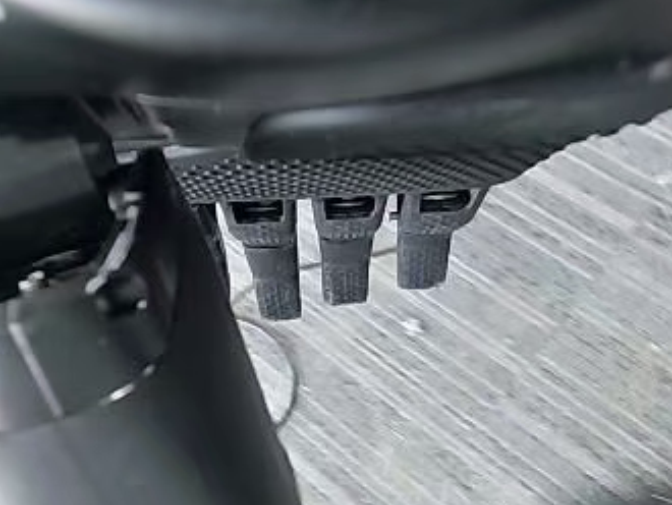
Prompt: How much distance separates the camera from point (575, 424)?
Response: 59.2 centimeters

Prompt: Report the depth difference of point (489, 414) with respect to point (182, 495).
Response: 53.2 centimeters

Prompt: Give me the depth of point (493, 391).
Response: 60.9 centimeters

